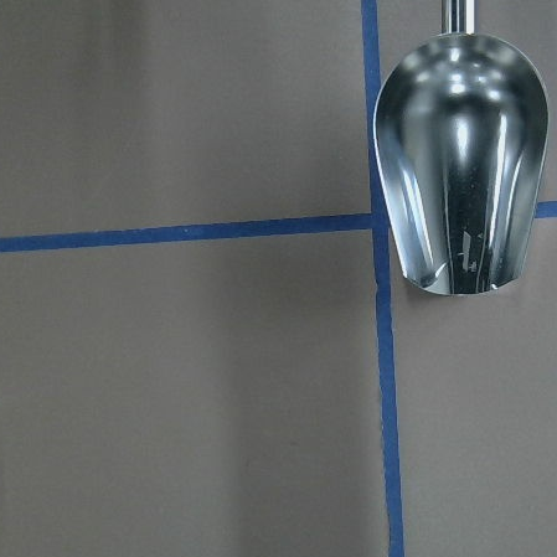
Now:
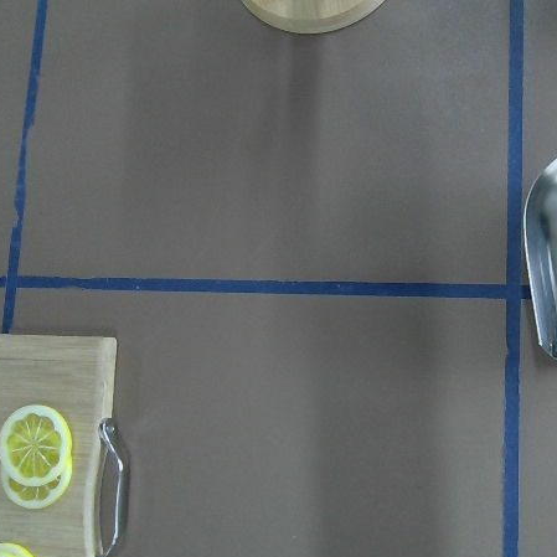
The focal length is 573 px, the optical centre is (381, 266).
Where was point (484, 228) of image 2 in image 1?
[343, 152]
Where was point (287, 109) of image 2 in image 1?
[108, 29]
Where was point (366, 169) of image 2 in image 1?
[206, 93]
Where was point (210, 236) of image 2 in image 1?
[35, 185]
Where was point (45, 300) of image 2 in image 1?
out of view
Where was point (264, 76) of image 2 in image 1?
out of view
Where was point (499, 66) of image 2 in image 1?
out of view
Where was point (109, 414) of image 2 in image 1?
out of view
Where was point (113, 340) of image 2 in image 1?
out of view
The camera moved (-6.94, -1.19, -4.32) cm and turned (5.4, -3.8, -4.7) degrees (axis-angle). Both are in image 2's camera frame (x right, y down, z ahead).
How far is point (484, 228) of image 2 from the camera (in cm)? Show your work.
Match in image 1: (343, 152)
Lens distortion: small
Corrected for the turn = (343, 152) rotated by (-5.4, 3.8, 4.7) degrees = (388, 206)
Shift in x = 388 - 484 = -96 px
Pixels from centre = 388 - 381 = 7 px
Depth = (focal length × move right - pixels from centre × move ahead) / shift = (573 × (-6.94) - 7 × (-4.32)) / (-96) = (-3976.62 - (-30.24)) / (-96) = -3946.38 / (-96) = 41.1 cm
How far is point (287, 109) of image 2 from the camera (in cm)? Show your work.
Match in image 1: (108, 29)
Lens distortion: small
Corrected for the turn = (108, 29) rotated by (-5.4, 3.8, 4.7) degrees = (178, 77)
Shift in x = 178 - 287 = -109 px
Pixels from centre = 178 - 381 = -203 px
Depth = (focal length × move right - pixels from centre × move ahead) / shift = (573 × (-6.94) - (-203) × (-4.32)) / (-109) = (-3976.62 - 876.96) / (-109) = -4853.58 / (-109) = 44.5 cm
